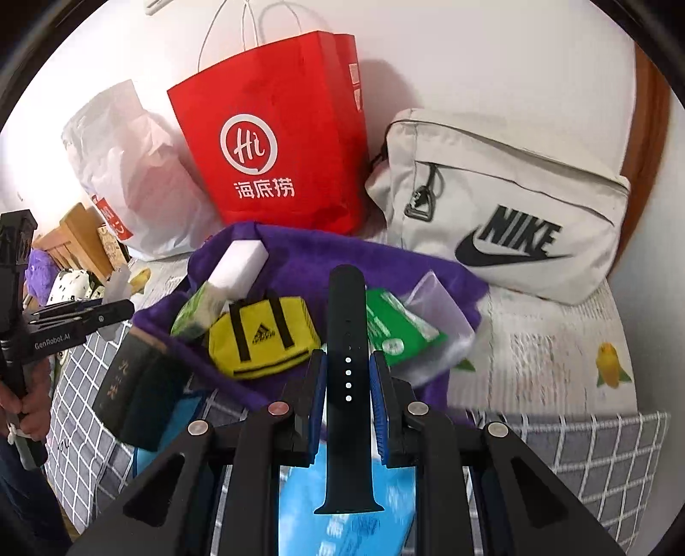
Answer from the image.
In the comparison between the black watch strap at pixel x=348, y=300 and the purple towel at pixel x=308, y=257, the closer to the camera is the black watch strap.
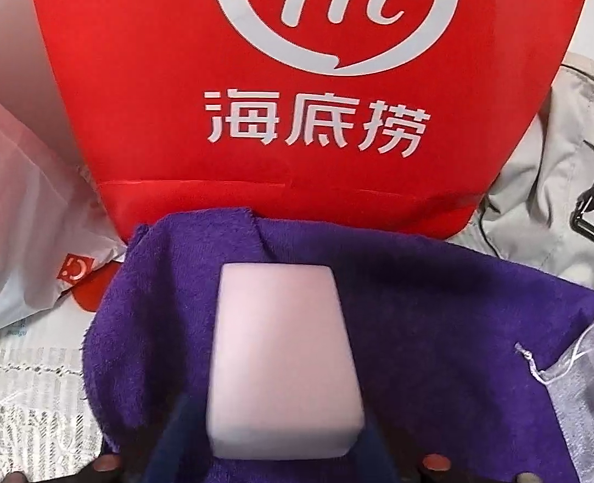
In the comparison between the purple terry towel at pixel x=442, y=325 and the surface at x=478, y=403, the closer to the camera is the surface at x=478, y=403.
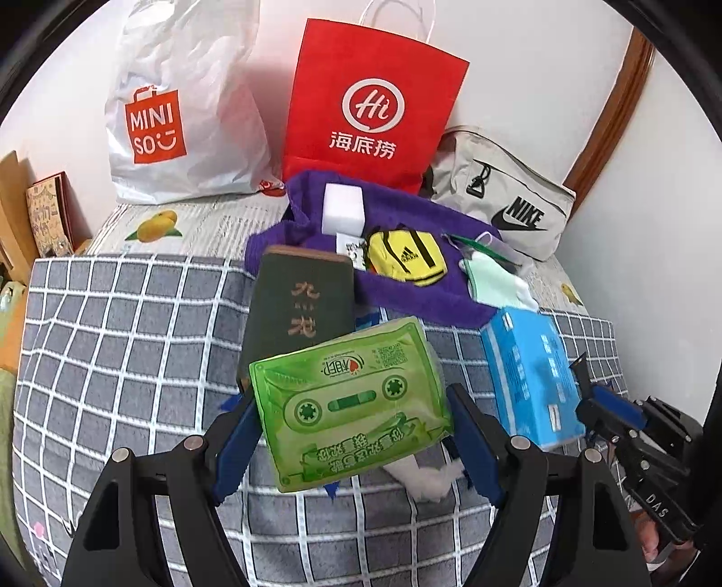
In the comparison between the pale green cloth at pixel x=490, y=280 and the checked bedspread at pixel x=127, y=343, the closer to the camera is the checked bedspread.
